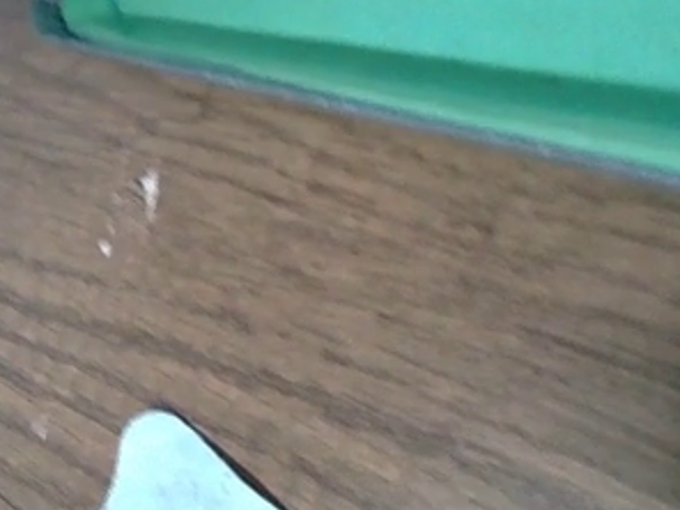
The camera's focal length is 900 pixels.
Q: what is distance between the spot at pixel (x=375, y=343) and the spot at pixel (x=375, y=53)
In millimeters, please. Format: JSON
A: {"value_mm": 48}
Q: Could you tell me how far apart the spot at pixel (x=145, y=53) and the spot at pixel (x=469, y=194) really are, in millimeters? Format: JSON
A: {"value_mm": 72}
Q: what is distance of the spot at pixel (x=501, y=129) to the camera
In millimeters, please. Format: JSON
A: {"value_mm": 121}
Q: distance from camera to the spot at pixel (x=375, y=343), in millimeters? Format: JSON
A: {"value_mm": 151}
